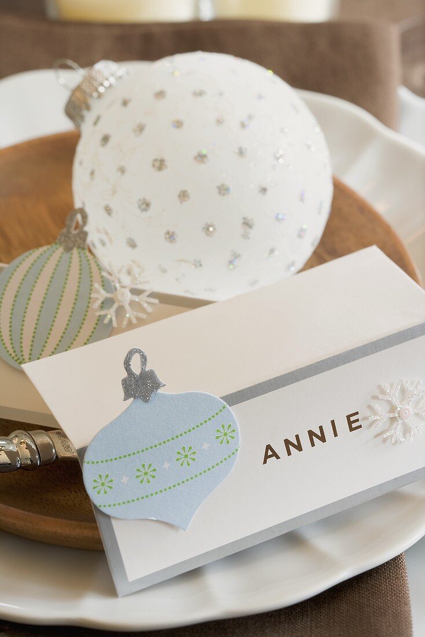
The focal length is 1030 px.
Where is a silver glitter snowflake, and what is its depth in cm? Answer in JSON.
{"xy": [121, 301], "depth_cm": 28.3}
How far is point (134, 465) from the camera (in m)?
0.243
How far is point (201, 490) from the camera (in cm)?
24.9
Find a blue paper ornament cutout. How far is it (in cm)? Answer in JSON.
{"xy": [160, 451], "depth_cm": 24.5}
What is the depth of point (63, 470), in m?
0.288
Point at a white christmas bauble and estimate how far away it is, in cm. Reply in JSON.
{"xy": [202, 176], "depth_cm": 28.3}
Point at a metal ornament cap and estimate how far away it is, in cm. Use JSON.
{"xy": [92, 88], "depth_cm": 32.1}
